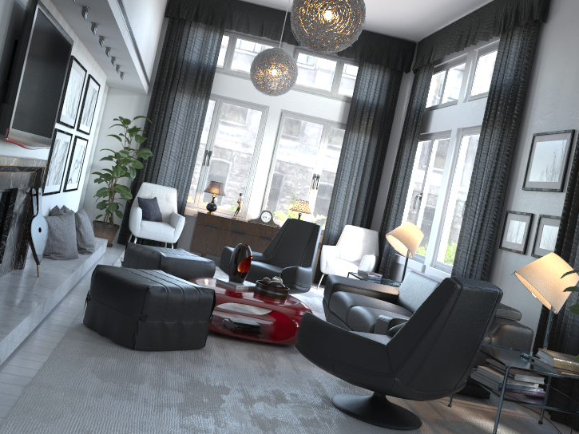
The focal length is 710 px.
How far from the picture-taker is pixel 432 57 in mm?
8181

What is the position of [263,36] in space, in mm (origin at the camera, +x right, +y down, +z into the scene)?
(-316, -2247, 8669)

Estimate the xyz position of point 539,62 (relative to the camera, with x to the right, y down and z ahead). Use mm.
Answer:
(2091, -1297, 5974)

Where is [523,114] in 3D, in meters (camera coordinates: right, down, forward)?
(1.98, -0.88, 6.08)

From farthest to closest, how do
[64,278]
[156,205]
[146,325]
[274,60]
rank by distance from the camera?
[156,205] > [274,60] > [64,278] > [146,325]

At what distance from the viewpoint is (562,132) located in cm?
537

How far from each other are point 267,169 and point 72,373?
5899 mm

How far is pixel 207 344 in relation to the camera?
4502 millimetres

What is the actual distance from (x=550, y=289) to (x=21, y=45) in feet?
10.2

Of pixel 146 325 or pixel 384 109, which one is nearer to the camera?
pixel 146 325

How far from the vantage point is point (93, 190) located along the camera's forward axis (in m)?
8.68

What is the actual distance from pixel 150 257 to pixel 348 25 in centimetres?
233

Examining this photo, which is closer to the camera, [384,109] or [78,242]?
[78,242]

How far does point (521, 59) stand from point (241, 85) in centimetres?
381

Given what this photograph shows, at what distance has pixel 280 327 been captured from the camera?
5.46 metres

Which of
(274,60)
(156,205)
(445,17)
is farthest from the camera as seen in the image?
(156,205)

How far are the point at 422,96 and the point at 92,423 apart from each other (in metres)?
6.59

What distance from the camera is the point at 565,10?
571 centimetres

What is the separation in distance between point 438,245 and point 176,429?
5.06 m

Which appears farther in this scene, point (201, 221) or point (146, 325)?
point (201, 221)

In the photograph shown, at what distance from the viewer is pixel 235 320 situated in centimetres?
515

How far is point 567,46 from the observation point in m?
5.57

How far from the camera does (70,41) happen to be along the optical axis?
4402mm
